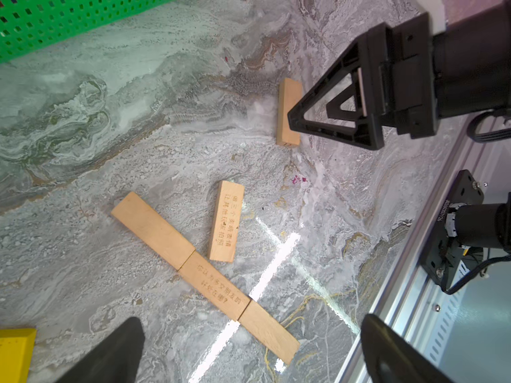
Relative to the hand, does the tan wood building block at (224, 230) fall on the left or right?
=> left
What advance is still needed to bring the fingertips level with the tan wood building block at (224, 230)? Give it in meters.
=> about 0.125 m
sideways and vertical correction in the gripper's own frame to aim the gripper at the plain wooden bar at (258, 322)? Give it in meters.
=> right 0.006 m, then down 0.121 m
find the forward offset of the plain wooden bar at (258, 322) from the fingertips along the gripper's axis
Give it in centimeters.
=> about 8.9 cm
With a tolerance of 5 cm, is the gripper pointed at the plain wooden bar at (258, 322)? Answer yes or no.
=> no
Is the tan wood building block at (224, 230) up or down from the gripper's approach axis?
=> down
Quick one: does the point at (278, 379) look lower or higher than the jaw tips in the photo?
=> lower
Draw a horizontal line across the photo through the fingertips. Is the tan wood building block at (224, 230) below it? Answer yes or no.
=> no
